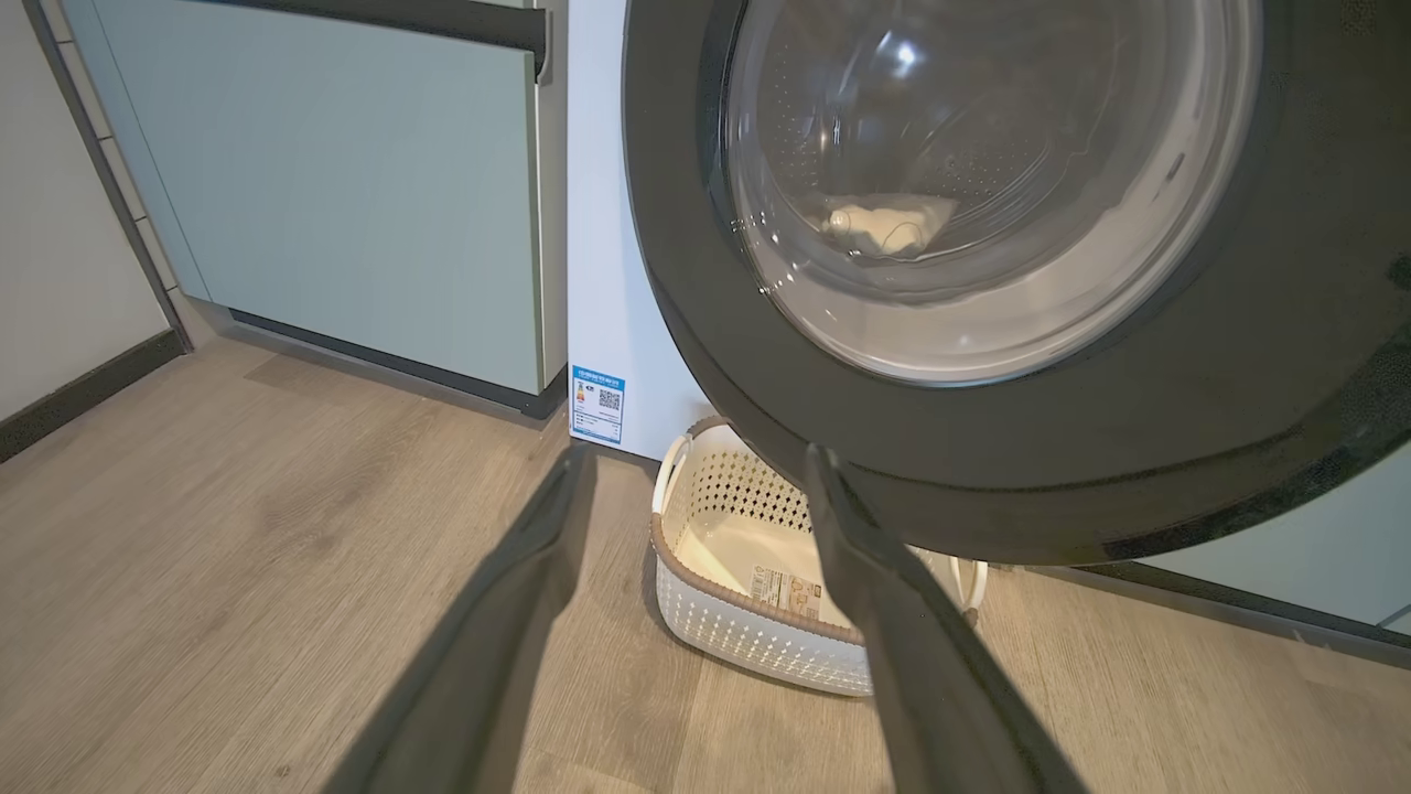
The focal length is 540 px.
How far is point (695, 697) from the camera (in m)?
0.492
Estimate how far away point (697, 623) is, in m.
0.474
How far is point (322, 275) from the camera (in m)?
0.634
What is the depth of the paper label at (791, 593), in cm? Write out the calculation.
True span ≈ 7.5 cm
Endpoints: (752, 582), (820, 602)
Span in the image = √((820 − 752)² + (602 − 582)²) = 71 px
Depth = focal length × true span ÷ span in the image = 540 × 7.5 ÷ 71 = 57.0 cm
